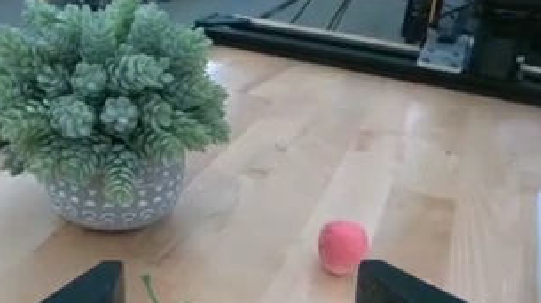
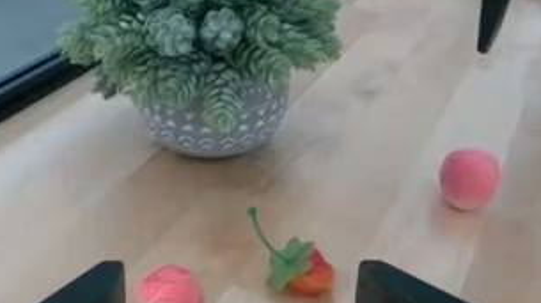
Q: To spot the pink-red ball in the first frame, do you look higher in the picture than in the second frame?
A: no
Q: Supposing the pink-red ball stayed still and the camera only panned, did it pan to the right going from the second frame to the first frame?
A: yes
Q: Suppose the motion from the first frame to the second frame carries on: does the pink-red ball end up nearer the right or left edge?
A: right
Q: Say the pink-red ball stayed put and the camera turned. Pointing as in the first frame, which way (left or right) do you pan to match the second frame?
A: left
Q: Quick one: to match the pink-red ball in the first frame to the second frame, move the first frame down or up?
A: up
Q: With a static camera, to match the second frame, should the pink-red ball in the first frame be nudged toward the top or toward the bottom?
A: toward the top
